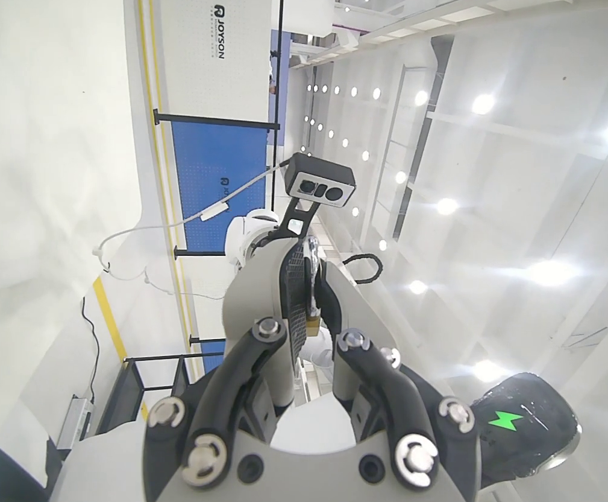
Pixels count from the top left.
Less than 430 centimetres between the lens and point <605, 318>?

Yes.

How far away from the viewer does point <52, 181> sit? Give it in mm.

Roughly 331 millimetres.

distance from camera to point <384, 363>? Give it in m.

Roughly 0.08 metres.

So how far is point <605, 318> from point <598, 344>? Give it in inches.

Roughly 10 inches.

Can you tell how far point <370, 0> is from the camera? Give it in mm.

Roughly 5338 millimetres.

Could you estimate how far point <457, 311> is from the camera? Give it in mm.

Roughly 4012 millimetres.

